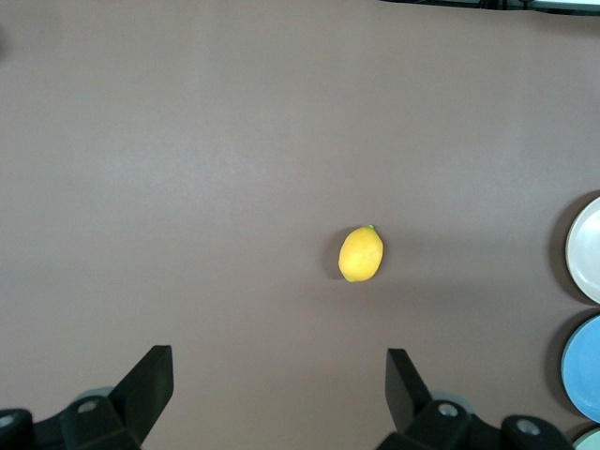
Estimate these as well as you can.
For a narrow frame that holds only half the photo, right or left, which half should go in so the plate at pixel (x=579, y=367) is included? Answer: right
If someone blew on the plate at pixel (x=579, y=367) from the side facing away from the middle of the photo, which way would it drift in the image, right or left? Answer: left
